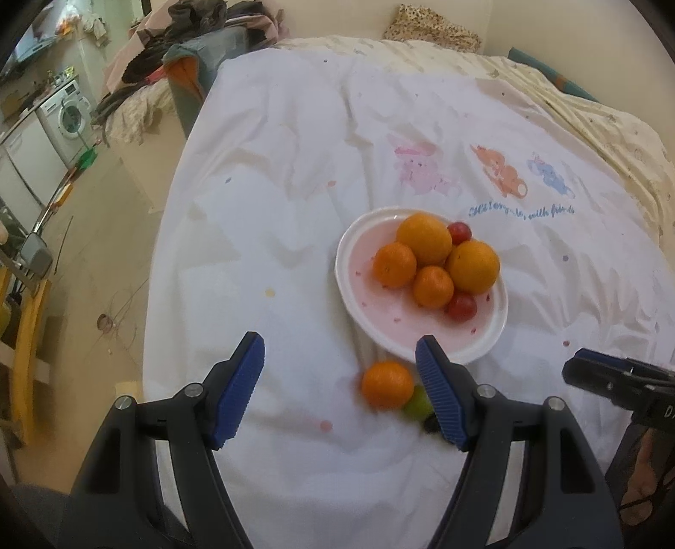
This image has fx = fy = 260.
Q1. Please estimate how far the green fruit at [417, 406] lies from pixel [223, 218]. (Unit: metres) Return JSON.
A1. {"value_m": 0.277}

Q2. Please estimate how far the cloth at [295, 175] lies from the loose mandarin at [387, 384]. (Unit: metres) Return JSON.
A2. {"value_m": 0.280}

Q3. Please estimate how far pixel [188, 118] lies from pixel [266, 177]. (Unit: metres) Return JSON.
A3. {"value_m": 0.236}

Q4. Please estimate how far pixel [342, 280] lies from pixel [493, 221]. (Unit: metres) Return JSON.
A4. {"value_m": 0.235}

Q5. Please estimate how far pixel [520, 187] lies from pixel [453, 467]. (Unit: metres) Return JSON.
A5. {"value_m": 0.442}

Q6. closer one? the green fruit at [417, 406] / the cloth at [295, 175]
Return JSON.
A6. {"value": "green fruit"}

